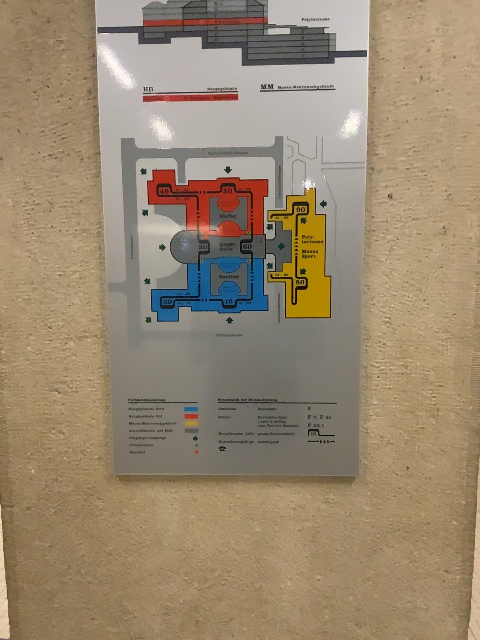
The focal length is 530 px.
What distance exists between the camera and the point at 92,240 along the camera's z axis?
0.88 meters

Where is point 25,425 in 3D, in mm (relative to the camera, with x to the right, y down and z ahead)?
(-375, 197, 934)

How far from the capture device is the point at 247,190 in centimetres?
86

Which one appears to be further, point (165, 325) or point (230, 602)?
point (230, 602)

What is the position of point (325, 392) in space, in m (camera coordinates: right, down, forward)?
(0.14, 0.13, 0.89)

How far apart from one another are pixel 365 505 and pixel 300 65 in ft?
2.41

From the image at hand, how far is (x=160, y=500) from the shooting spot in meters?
0.94

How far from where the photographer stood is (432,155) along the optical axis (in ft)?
2.79

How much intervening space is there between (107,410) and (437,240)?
2.04 ft

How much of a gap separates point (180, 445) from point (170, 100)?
569 millimetres

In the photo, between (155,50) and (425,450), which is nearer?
(155,50)

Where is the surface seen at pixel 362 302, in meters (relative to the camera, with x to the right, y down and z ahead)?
(0.20, -0.02, 0.88)

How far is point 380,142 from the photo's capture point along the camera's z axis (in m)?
0.85

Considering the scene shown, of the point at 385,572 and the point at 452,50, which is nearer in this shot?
the point at 452,50

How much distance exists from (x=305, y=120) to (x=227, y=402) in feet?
1.56

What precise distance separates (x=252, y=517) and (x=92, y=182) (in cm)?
63

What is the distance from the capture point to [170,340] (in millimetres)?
891

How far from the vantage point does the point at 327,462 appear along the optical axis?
2.95 ft

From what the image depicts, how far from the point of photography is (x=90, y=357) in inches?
36.0

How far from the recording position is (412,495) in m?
0.92

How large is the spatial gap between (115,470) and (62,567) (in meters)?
0.22
